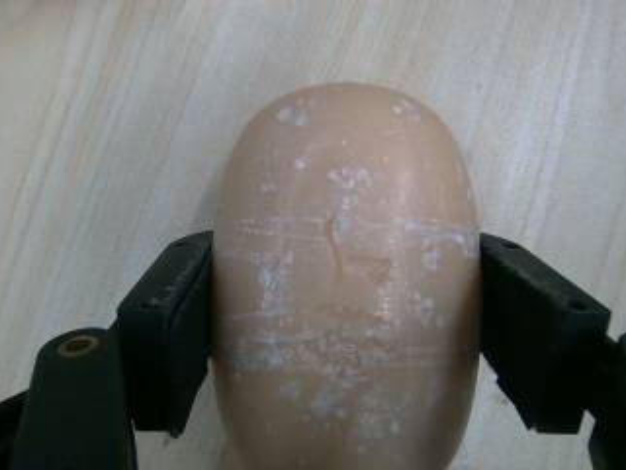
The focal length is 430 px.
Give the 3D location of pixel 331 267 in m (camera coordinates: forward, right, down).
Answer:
(0.073, 0.003, 0.006)

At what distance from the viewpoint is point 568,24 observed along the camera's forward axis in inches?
5.01

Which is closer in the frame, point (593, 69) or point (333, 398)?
point (333, 398)

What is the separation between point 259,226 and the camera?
0.251 ft

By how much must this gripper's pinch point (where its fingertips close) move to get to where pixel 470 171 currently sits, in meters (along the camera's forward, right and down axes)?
(0.010, 0.038, -0.026)

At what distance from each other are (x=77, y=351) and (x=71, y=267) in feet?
0.220

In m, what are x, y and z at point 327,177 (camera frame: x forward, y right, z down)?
(0.076, 0.003, -0.010)

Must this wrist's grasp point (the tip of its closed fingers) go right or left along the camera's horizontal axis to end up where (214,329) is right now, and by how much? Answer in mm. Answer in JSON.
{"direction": "left", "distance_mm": 26}

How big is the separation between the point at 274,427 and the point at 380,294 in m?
0.029

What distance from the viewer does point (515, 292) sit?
0.079m

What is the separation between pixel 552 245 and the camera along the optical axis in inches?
4.80

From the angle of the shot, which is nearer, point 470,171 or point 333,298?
point 333,298

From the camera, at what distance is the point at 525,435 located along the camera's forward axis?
11.8cm

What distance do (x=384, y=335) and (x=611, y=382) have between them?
35 millimetres

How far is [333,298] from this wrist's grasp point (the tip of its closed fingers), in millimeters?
42

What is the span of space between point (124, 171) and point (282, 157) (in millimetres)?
67

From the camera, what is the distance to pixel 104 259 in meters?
0.121

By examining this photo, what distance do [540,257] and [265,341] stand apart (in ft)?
0.291

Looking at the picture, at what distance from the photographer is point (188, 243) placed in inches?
3.48

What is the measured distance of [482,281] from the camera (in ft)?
0.293

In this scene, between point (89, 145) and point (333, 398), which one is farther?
point (89, 145)

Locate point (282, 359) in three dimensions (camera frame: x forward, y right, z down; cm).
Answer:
(7.2, -0.5, 2.1)

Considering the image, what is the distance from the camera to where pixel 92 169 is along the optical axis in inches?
4.84

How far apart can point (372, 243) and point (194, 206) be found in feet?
0.219

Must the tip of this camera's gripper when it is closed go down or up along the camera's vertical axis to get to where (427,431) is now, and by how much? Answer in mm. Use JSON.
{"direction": "down", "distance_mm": 26}
